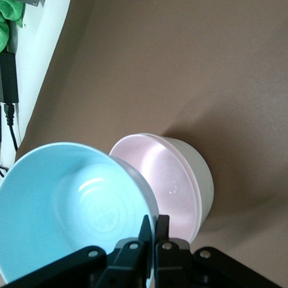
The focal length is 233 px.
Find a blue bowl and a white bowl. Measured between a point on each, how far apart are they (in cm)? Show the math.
Blue bowl: pixel (69, 204), depth: about 19.8 cm
White bowl: pixel (201, 174), depth: about 21.2 cm
Difference in the image plane: about 11.7 cm
Depth difference = 21.2 - 19.8 = 1.4 cm
Distance = sqrt(difference in the image plane^2 + depth difference^2) = sqrt(11.7^2 + 1.4^2) = 11.8 cm
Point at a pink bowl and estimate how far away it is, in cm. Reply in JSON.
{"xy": [162, 174], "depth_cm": 26.5}
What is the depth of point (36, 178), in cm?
18.0
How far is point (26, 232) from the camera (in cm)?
17.9
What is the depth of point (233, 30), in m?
0.207
